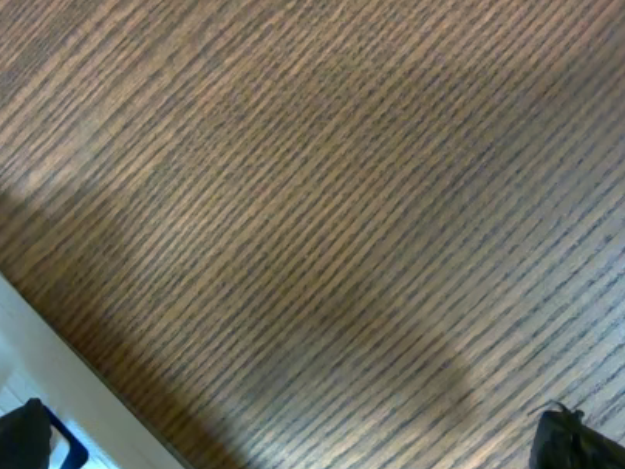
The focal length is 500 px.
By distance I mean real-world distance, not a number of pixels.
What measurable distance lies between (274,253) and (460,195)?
4.3 centimetres

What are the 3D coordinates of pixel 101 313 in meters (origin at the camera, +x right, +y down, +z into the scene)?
(-0.050, 0.019, 0.116)

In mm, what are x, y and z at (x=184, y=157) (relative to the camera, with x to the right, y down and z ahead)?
(-29, -18, 115)

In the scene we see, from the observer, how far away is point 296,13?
0.11 m

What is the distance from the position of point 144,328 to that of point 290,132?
0.186 ft

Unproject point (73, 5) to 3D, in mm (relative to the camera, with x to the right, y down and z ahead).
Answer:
(-55, -53, 115)

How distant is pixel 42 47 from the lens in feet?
0.38

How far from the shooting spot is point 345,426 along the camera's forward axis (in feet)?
0.37

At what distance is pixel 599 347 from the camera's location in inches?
4.32

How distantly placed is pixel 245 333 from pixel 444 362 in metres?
0.04

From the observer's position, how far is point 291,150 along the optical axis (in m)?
0.11

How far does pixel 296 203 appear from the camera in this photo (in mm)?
113

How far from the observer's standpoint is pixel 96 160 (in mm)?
116

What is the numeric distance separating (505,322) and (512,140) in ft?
0.13

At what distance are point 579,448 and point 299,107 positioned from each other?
84 millimetres

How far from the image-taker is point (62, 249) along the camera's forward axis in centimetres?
11.7

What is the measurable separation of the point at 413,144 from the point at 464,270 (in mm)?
30

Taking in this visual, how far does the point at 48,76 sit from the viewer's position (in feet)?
0.38
